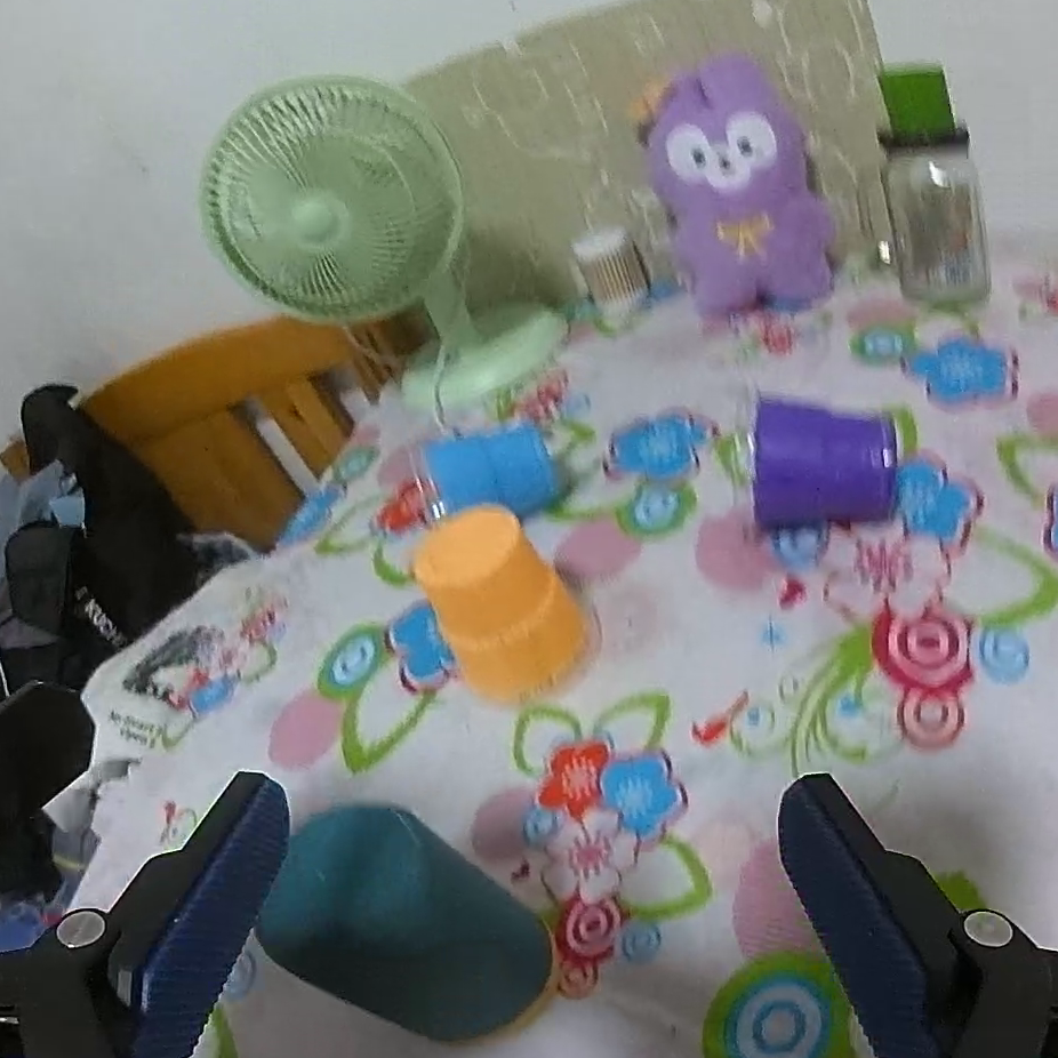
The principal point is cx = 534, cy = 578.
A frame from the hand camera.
Locate the orange cup in 3D relative to the camera. Output x, y, z in centimetres, where the axes are x right, y up, z backward. (-1.2, -0.6, -31.1)
What is the position of the purple toy expressed in the camera frame? Axes: x right, y up, z backward. Answer in centimetres. (16.3, 32.4, -47.1)
